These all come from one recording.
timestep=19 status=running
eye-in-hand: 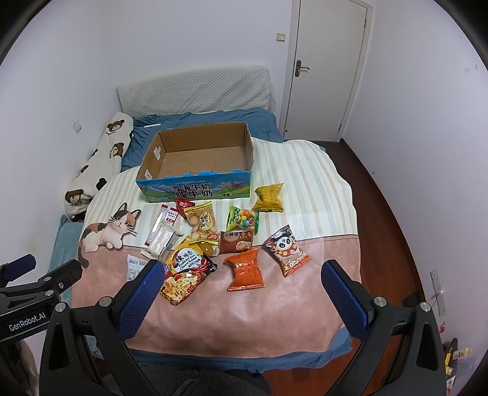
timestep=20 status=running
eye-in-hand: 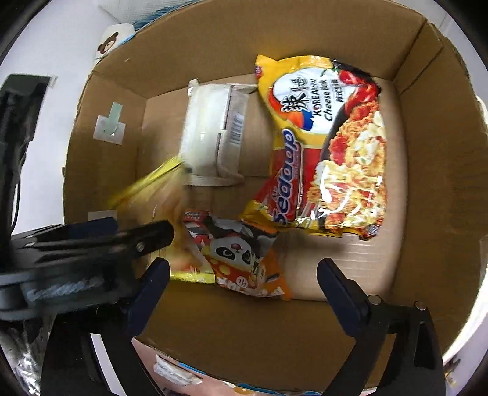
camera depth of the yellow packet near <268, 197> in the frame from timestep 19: 0.483 m
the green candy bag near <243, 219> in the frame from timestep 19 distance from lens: 0.477 m
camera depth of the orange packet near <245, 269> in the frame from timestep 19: 0.392 m
